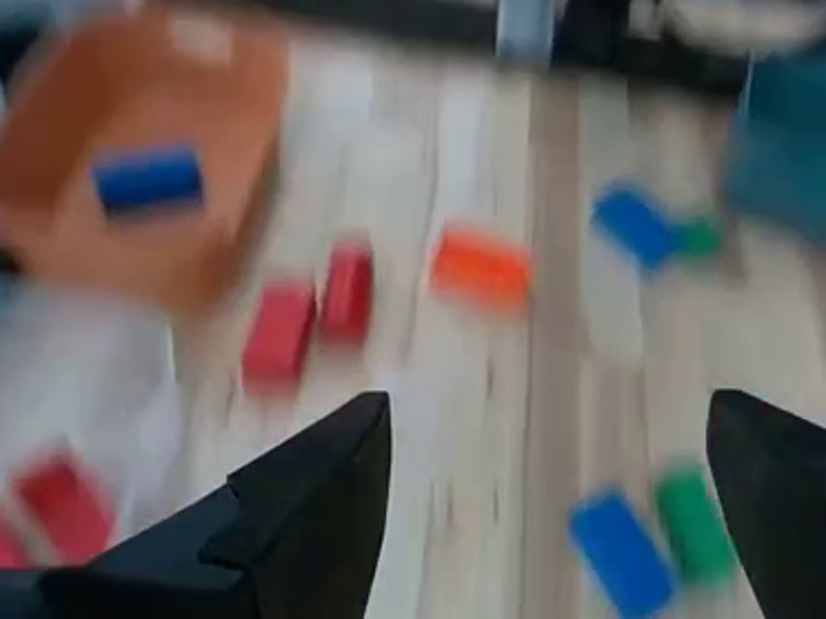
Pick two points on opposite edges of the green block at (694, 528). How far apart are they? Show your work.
True size ≈ 6.1 cm
Opposite edges: (673, 469), (714, 580)
Size in pixels = sqrt((714 - 673)^2 + (580 - 469)^2) = 118 px
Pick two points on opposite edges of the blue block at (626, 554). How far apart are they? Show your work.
True size ≈ 3.4 cm
Opposite edges: (596, 573), (649, 541)
Size in pixels = sqrt((649 - 596)^2 + (573 - 541)^2) = 62 px
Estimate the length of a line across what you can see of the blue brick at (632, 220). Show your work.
True size ≈ 6.7 cm
Opposite edges: (605, 195), (671, 255)
Size in pixels = sqrt((671 - 605)^2 + (255 - 195)^2) = 89 px
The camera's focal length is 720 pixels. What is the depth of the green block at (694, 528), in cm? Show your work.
Distance = focal length * true size / size in pixels = 720 * 6.1 / 118 = 37.2 cm
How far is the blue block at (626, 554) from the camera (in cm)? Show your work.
Distance = focal length * true size / size in pixels = 720 * 3.4 / 62 = 39.5 cm
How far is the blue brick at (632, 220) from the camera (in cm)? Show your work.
Distance = focal length * true size / size in pixels = 720 * 6.7 / 89 = 54.2 cm
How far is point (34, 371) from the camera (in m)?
0.411
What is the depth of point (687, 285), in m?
0.530
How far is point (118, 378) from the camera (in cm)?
41.8
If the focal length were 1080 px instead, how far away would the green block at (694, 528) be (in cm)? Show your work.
Distance = focal length * true size / size in pixels = 1080 * 6.1 / 118 = 55.8 cm
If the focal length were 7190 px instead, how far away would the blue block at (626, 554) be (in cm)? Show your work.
Distance = focal length * true size / size in pixels = 7190 * 3.4 / 62 = 394.3 cm
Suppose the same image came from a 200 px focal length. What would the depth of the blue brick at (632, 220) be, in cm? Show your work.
Distance = focal length * true size / size in pixels = 200 * 6.7 / 89 = 15.1 cm
